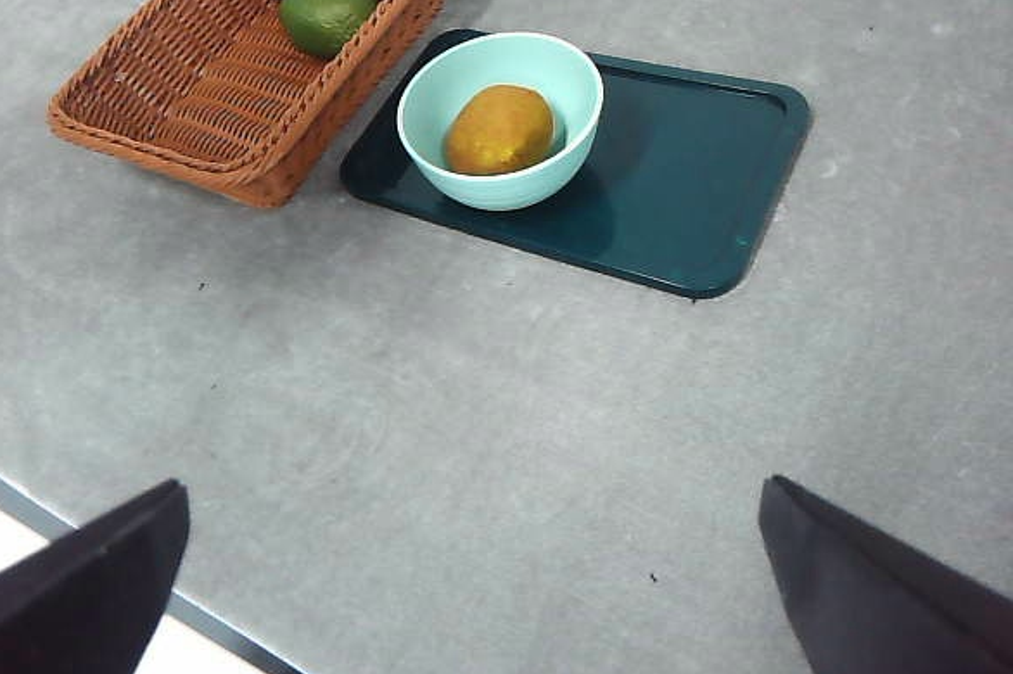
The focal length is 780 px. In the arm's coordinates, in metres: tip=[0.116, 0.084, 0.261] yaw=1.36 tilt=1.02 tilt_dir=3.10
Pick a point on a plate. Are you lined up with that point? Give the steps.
Plate: at (694, 163)
Where the gripper would land, going straight down: below the picture
Gap right in the picture ≈ 0.074 m
Gap up in the picture ≈ 0.305 m
Picture right, in the arm's axes = (cos(yaw), sin(yaw)) = (cos(1.36), sin(1.36)) = (0.209, 0.978)
Picture up, in the arm's axes = (-sin(yaw), cos(yaw)) = (-0.978, 0.209)
Move = gap right × picture right + gap up × picture up = 0.074 × (0.209, 0.978) + 0.305 × (-0.978, 0.209) = (-0.283, 0.136) m
Target = tip + move = (0.116, 0.084) + (-0.283, 0.136) = (-0.167, 0.220) m
Length of the move = √((-0.283)² + 0.136²) = 0.314 m
Lined up (within 0.02 m)? 0.314 ≥ 0.02, so no
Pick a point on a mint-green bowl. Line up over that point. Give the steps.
Mint-green bowl: at (573, 76)
Where the gripper would land, going straight down: below the picture
Gap right in the picture ≈ 0.010 m
Gap up in the picture ≈ 0.340 m
Picture right, in the arm's axes = (cos(yaw), sin(yaw)) = (cos(1.36), sin(1.36)) = (0.209, 0.978)
Picture up, in the arm's axes = (-sin(yaw), cos(yaw)) = (-0.978, 0.209)
Move = gap right × picture right + gap up × picture up = 0.010 × (0.209, 0.978) + 0.340 × (-0.978, 0.209) = (-0.330, 0.081) m
Target = tip + move = (0.116, 0.084) + (-0.330, 0.081) = (-0.214, 0.165) m
Length of the move = √((-0.330)² + 0.081²) = 0.340 m
Lined up to begin with (within 0.02 m)? 0.340 ≥ 0.02, so no
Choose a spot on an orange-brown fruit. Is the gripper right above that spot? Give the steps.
Orange-brown fruit: at (498, 130)
Where the gripper would land, going straight down: below the picture
Gap right in the picture ≈ -0.036 m
Gap up in the picture ≈ 0.305 m
Picture right, in the arm's axes = (cos(yaw), sin(yaw)) = (cos(1.36), sin(1.36)) = (0.209, 0.978)
Picture up, in the arm's axes = (-sin(yaw), cos(yaw)) = (-0.978, 0.209)
Move = gap right × picture right + gap up × picture up = -0.036 × (0.209, 0.978) + 0.305 × (-0.978, 0.209) = (-0.306, 0.029) m
Target = tip + move = (0.116, 0.084) + (-0.306, 0.029) = (-0.190, 0.113) m
Length of the move = √((-0.306)² + 0.029²) = 0.307 m
Lined up (within 0.02 m)? 0.307 ≥ 0.02, so no
